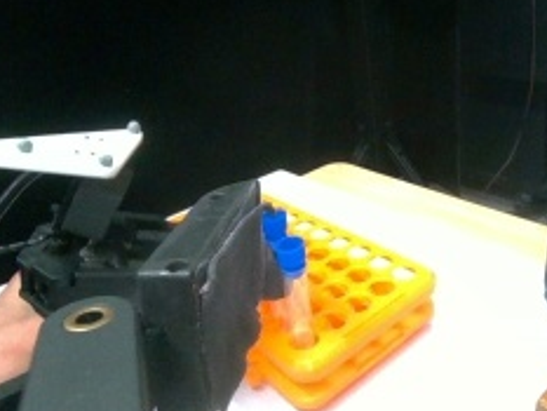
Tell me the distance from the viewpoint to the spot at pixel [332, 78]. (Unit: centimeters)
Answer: About 159.2 cm from the camera.
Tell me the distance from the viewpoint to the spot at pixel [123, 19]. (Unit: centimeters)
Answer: About 120.5 cm from the camera.
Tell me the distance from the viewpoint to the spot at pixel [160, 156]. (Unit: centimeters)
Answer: About 134.6 cm from the camera.
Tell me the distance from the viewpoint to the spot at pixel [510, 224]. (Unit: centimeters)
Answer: About 50.0 cm from the camera.
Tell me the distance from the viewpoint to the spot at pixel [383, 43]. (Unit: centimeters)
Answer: About 153.4 cm from the camera.
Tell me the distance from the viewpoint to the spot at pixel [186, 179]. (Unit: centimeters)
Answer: About 140.8 cm from the camera.
